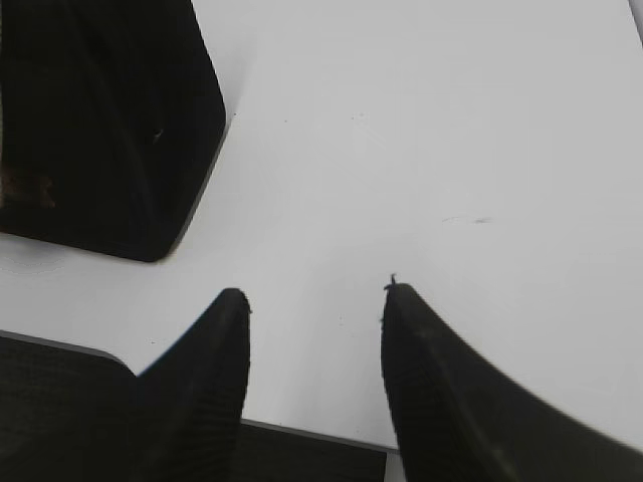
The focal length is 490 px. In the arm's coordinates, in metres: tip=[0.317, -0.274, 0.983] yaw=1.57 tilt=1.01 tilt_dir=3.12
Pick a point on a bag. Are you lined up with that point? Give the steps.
Bag: pixel (100, 121)
Where the gripper would land if lowered straight down: (300, 464)
Error right in the image ~ -0.129 m
Error up in the image ~ 0.182 m
Image right, in the arm's axes = (cos(yaw), sin(yaw)) = (cos(1.57), sin(1.57)) = (0.001, 1.000)
Image up, in the arm's axes = (-sin(yaw), cos(yaw)) = (-1.000, 0.001)
Move = error right * image right + error up * image up = -0.129 * (0.001, 1.000) + 0.182 * (-1.000, 0.001) = (-0.182, -0.129) m
New position = tip + move = (0.317, -0.274) + (-0.182, -0.129) = (0.135, -0.403) m
Length of the move = sqrt((-0.182)**2 + (-0.129)**2) = 0.223 m
Lined up (within 0.02 m)? 0.223 >= 0.02, so no
